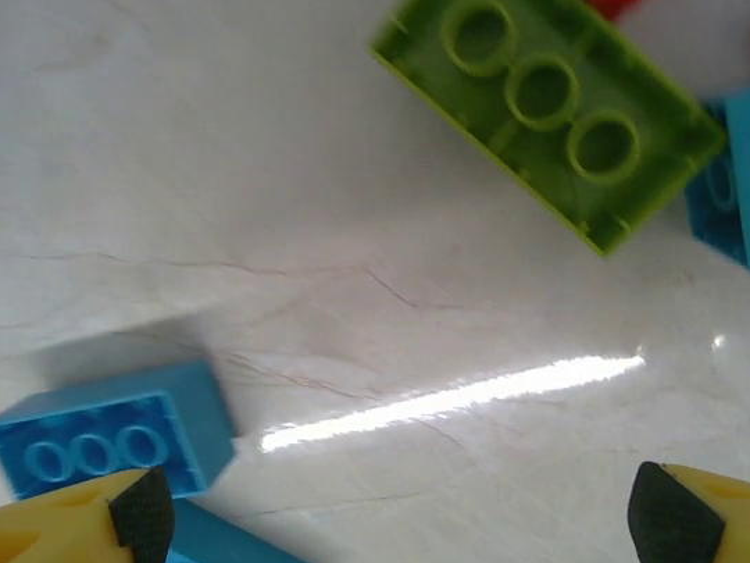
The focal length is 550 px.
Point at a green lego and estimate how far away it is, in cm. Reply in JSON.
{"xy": [495, 41], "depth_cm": 10.4}
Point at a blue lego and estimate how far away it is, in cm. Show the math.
Pixel: (161, 416)
Opposite edges: (3, 467), (229, 420)
Size in pixels = √((229 − 3)² + (467 − 420)²) = 231 px
Physical size ≈ 6.6 cm
Distance from the camera = focal length × physical size ÷ size in pixels = 550 × 6.6 ÷ 231 = 15.7 cm
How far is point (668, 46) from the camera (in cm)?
11.6
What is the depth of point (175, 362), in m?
0.163
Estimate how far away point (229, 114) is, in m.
0.138
